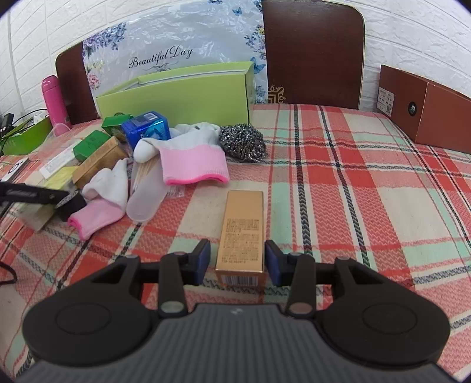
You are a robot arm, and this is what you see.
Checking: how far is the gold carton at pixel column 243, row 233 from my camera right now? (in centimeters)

13.9 cm

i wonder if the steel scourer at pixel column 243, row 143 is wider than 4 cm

Yep

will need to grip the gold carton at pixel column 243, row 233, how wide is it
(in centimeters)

2.7 cm

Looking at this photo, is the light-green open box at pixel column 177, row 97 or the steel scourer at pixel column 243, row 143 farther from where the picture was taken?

The light-green open box

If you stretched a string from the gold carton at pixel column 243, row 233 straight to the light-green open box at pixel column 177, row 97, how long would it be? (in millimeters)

256 mm

